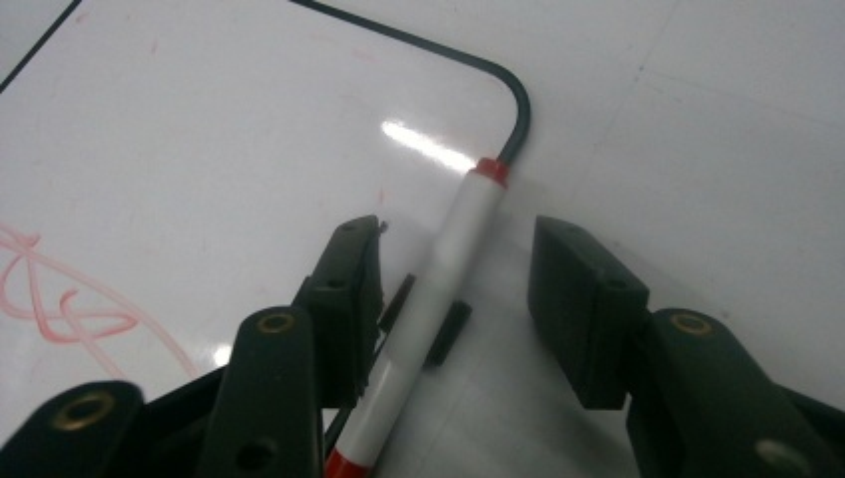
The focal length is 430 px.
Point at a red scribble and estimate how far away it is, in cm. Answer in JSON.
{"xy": [122, 317], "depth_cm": 13.1}
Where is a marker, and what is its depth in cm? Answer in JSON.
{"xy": [395, 373], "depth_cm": 10.6}
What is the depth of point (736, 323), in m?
0.098
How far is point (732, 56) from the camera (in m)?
0.118
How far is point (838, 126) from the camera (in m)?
0.106
